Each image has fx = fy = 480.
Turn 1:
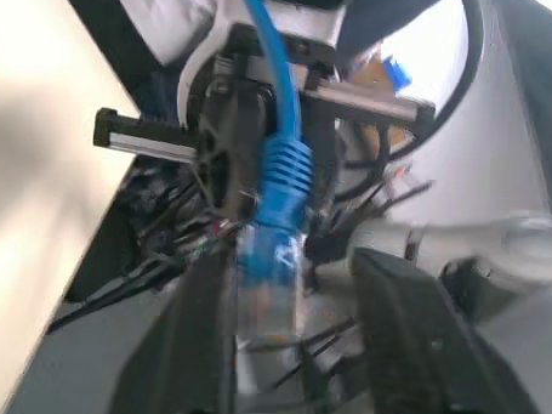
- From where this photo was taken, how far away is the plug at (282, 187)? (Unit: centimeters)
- 11.0 cm
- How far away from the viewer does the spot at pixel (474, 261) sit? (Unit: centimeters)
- 31.5 cm
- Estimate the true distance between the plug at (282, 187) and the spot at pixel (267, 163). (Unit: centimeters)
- 0.9 cm
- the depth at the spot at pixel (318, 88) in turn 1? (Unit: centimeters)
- 17.6 cm
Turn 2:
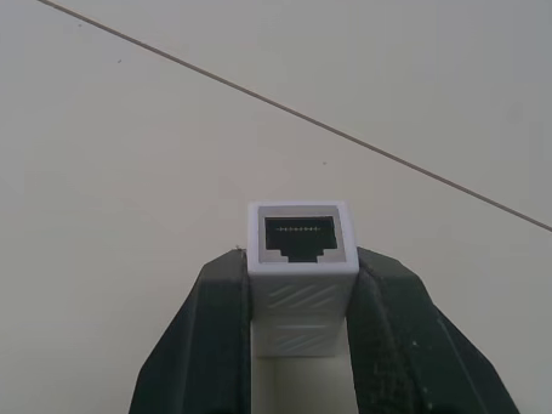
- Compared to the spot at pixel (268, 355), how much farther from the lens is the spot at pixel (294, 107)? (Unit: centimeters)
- 4.9 cm
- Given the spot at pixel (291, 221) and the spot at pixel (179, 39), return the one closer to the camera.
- The spot at pixel (291, 221)
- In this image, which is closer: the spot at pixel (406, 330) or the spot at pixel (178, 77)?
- The spot at pixel (406, 330)
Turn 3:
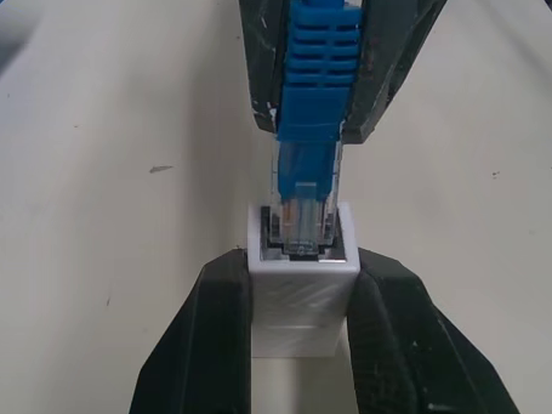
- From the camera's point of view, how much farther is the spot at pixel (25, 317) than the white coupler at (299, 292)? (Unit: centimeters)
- 2.3 cm
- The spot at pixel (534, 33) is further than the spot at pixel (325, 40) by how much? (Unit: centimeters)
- 15.1 cm
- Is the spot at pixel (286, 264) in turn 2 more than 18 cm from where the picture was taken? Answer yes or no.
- No
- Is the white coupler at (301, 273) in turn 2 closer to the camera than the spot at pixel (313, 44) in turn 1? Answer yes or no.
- Yes
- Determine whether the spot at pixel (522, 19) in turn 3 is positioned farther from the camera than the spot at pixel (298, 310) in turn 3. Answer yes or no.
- Yes
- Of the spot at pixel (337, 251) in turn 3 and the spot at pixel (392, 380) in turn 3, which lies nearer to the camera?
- The spot at pixel (392, 380) in turn 3
